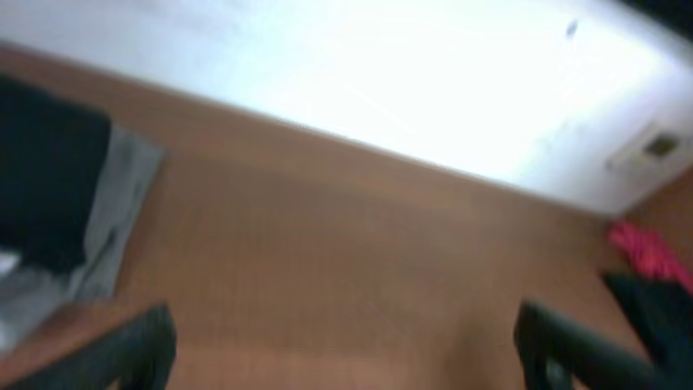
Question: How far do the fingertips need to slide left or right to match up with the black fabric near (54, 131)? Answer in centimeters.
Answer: 27.4 centimeters to the left

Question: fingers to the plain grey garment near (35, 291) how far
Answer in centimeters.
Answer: about 30.7 centimeters

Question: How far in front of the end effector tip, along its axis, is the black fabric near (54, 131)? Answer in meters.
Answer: about 0.247 meters

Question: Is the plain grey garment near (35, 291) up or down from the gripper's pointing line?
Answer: down

